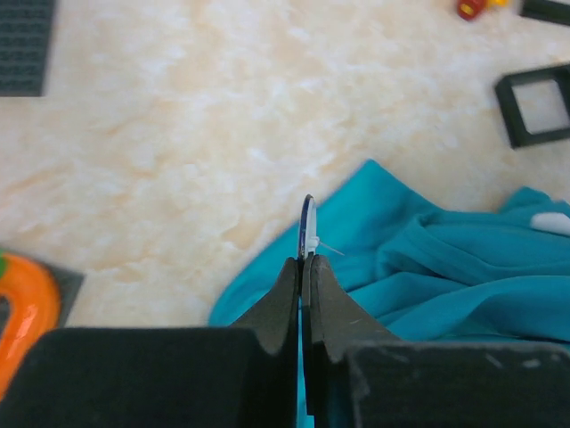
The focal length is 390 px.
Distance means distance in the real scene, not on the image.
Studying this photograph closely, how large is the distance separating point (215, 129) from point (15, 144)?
0.20 metres

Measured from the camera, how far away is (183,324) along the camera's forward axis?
0.35 meters

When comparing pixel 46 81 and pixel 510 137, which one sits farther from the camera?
pixel 46 81

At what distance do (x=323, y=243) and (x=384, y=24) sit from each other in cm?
23.8

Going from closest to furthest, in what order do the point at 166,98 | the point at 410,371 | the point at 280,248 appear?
the point at 410,371 < the point at 280,248 < the point at 166,98

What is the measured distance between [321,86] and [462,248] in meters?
0.21

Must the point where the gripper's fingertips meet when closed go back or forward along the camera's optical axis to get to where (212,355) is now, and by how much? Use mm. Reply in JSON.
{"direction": "back", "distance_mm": 116}

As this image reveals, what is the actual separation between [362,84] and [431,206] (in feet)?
0.46

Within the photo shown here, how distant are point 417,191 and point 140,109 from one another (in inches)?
11.26

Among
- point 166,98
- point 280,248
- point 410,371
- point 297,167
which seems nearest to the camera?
point 410,371

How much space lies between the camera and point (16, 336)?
1.104 feet

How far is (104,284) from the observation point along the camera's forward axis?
0.37 m

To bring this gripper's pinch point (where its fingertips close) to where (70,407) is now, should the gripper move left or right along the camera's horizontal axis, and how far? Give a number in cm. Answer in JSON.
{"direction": "left", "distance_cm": 2.6}

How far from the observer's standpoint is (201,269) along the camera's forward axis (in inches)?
14.19

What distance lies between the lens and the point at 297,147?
0.37m

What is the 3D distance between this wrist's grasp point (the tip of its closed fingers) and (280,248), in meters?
0.19

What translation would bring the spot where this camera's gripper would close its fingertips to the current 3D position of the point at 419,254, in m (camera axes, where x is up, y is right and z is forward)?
(-0.011, 0.092, 0.137)

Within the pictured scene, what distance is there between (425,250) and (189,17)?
338mm

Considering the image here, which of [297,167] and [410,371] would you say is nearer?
[410,371]

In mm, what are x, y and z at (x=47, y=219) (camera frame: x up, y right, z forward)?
(-6, -229, 384)

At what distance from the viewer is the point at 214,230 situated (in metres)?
0.37

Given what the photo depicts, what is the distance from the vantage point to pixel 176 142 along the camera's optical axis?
386mm

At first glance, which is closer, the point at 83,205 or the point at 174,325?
the point at 174,325

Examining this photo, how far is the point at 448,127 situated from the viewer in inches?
14.30

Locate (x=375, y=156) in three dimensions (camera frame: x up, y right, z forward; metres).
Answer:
(0.055, 0.087, 0.365)

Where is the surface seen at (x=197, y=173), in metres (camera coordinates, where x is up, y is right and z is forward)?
(0.039, -0.084, 0.378)

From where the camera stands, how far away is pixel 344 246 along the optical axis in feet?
1.11
